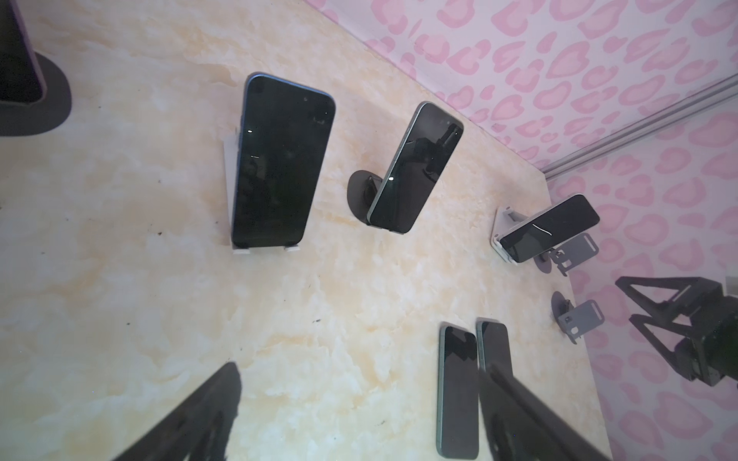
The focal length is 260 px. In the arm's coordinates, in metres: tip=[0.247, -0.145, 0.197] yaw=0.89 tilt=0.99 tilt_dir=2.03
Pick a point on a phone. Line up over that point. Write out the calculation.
Phone: pixel (280, 160)
Where the gripper would land: (246, 361)
Error right in the picture ≈ -0.015 m (measured in the arm's xy plane; from this camera angle, the point appears right of the landing spot)
Error up in the picture ≈ 0.147 m
Picture right, in the arm's axes = (cos(yaw), sin(yaw)) = (cos(0.89), sin(0.89)) = (0.629, 0.777)
Picture up, in the arm's axes = (-sin(yaw), cos(yaw)) = (-0.777, 0.629)
Move = error right × picture right + error up × picture up = -0.015 × (0.629, 0.777) + 0.147 × (-0.777, 0.629) = (-0.124, 0.081) m
Target = tip + move = (0.247, -0.145) + (-0.124, 0.081) = (0.123, -0.064) m
Length of the move = √((-0.124)² + 0.081²) = 0.148 m
Lined up before moving (within 0.02 m)? 0.148 ≥ 0.02, so no
